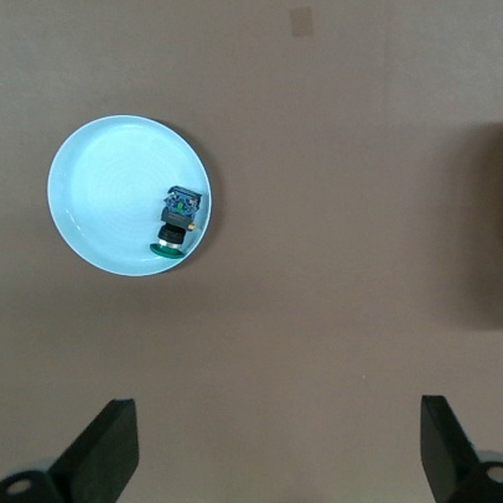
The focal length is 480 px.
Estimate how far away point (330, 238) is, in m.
0.573
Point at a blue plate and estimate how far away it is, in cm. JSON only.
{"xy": [114, 170], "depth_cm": 55.1}
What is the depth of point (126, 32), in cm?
52.2
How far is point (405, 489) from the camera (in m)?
0.648
